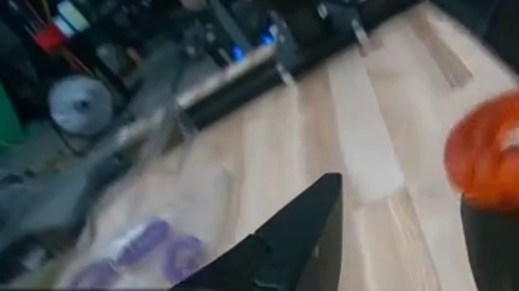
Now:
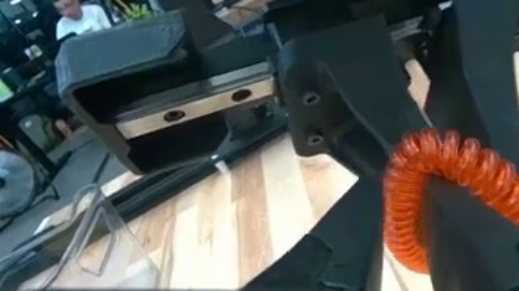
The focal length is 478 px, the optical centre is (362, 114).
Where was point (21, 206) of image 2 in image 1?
[103, 127]
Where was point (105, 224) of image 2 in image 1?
[180, 132]
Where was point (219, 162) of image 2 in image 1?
[285, 74]
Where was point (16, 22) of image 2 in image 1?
out of view
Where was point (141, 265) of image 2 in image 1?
[215, 171]
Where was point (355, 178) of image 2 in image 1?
[428, 86]
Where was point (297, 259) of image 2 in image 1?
on the gripper
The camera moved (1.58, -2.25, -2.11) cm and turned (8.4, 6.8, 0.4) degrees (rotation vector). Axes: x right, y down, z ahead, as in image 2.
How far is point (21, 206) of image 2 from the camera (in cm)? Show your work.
Match in image 1: (103, 127)
Lens distortion: small
With the camera's turn undone = (103, 127) rotated by (-8.4, -6.8, -0.4) degrees = (19, 204)
Shift in x = 19 - 21 = -2 px, too small to triangulate
Estimated depth ≈ 335.1 cm
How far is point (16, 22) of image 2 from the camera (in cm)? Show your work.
Match in image 1: out of view, so can't triangulate
Estimated depth ≈ 363.5 cm
